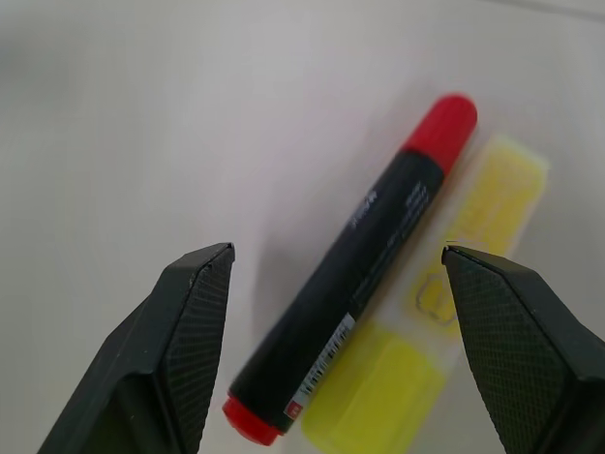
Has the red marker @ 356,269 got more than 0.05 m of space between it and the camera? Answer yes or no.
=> Yes
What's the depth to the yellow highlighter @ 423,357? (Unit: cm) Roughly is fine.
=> 10 cm
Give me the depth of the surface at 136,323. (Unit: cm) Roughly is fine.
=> 6 cm
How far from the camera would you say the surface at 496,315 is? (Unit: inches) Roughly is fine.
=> 3 in
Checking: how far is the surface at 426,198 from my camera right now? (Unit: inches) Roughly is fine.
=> 5 in
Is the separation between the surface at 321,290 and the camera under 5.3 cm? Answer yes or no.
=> No
